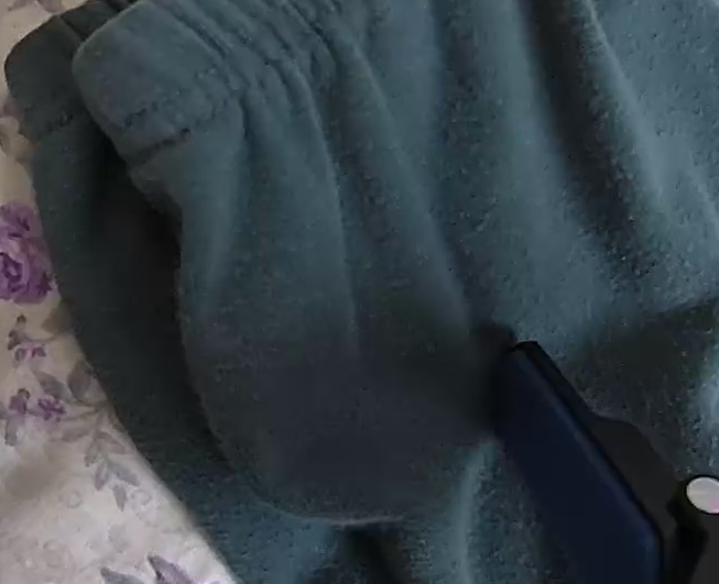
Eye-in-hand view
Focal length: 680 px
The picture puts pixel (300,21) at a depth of 8.5 cm.
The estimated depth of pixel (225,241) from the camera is 8.7 cm.
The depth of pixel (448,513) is 10.2 cm.
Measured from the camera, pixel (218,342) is 8.9 cm away.
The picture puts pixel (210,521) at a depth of 9.2 cm.
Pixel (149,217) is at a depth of 9.6 cm.
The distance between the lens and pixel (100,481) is 9.0 cm.
